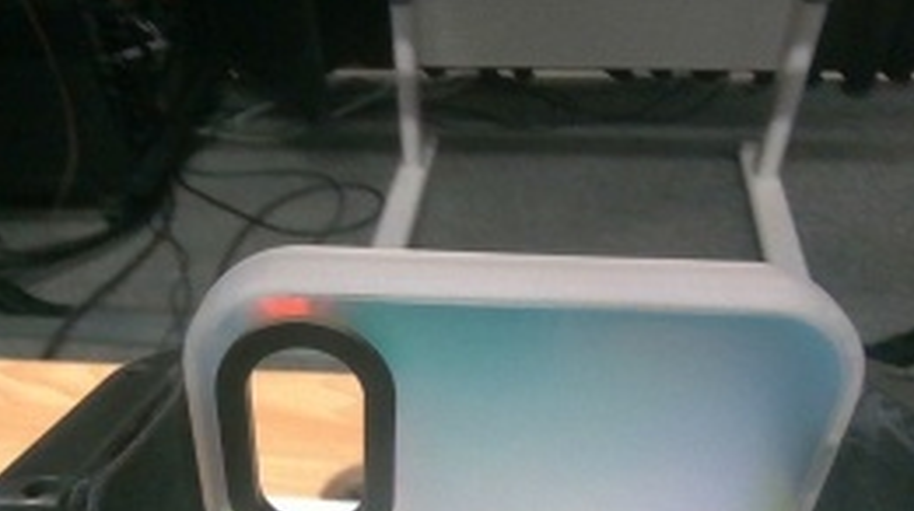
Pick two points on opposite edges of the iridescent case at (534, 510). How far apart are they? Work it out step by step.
Physical span ≈ 6.5 cm
Edge pixels: (211, 510), (807, 510)
Span in the image = 807 − 211 = 596 px
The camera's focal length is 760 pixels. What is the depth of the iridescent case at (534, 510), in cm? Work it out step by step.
Depth = focal length × physical span / span in the image = 760 × 6.5 / 596 = 8.3 cm
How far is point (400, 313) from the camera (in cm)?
7.0
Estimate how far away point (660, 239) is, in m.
1.544
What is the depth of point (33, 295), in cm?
151.3
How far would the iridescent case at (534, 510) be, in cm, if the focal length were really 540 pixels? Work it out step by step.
Depth = focal length × physical span / span in the image = 540 × 6.5 / 596 = 5.9 cm
